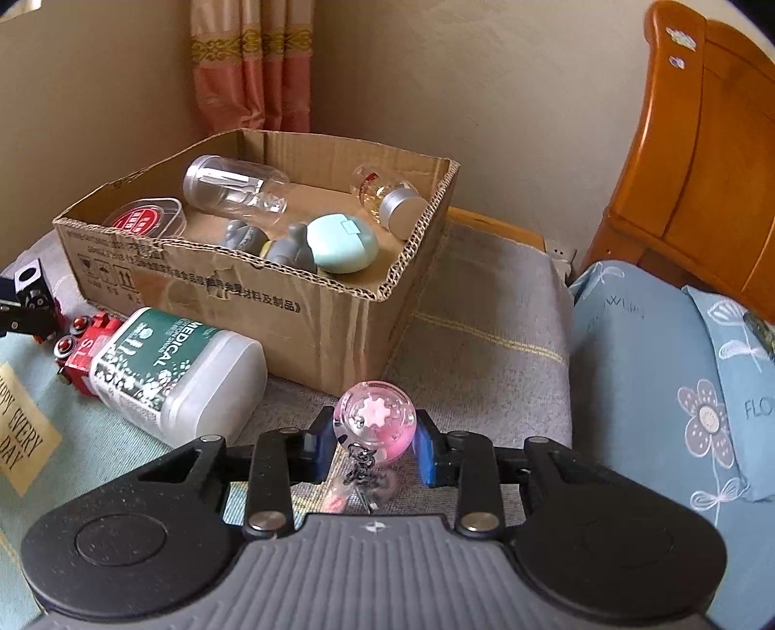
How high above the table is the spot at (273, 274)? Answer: 0.079m
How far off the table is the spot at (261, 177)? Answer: 0.060m
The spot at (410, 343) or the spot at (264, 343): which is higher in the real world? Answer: the spot at (264, 343)
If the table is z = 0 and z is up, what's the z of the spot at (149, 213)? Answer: 0.059m
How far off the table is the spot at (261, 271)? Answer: 0.079m
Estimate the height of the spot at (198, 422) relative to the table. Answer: 0.040m
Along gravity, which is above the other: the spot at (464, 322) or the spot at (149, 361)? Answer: the spot at (149, 361)
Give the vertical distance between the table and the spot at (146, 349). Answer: 0.042m
